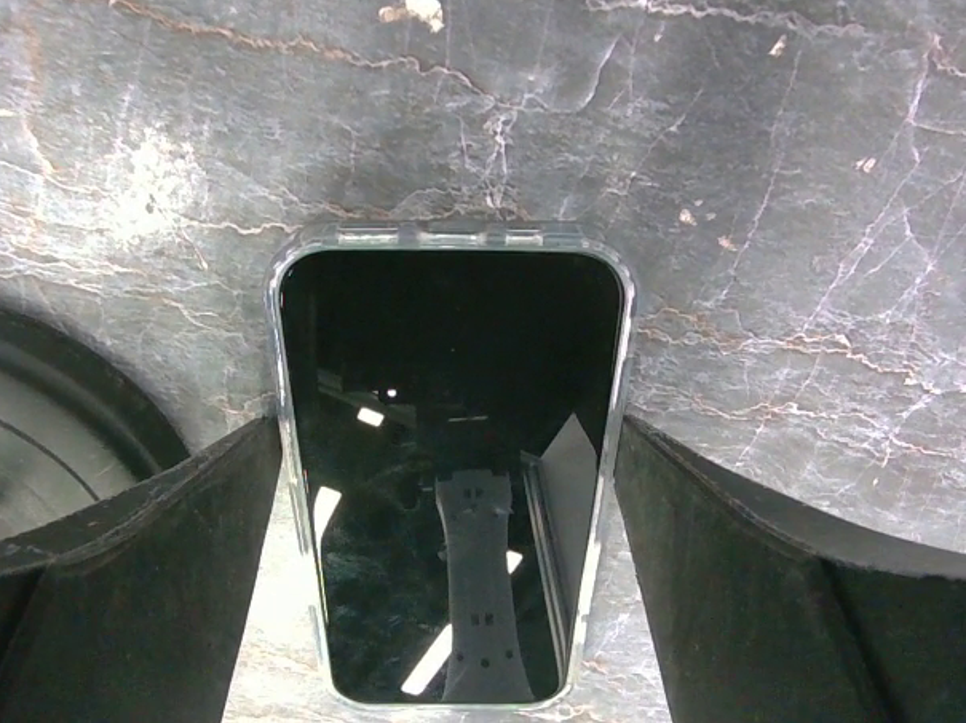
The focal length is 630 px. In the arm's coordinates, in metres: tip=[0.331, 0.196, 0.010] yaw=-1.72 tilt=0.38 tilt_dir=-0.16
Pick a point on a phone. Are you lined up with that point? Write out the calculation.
Phone: pixel (452, 356)
Going straight down, the gripper lands at: (444, 430)
Offset right in the image ≈ 0.002 m
Offset up in the image ≈ 0.022 m
Image right, in the arm's axes = (cos(yaw), sin(yaw)) = (cos(-1.72), sin(-1.72)) = (-0.149, -0.989)
Image up, in the arm's axes = (-sin(yaw), cos(yaw)) = (0.989, -0.149)
Move = offset right · image right + offset up · image up = 0.002 · (-0.149, -0.989) + 0.022 · (0.989, -0.149) = (0.021, -0.005) m
New position = tip + move = (0.331, 0.196) + (0.021, -0.005) = (0.352, 0.191) m
Distance to move = √(0.021² + (-0.005)²) = 0.022 m
Lined up (within 0.02 m)? 0.022 ≥ 0.02, so no
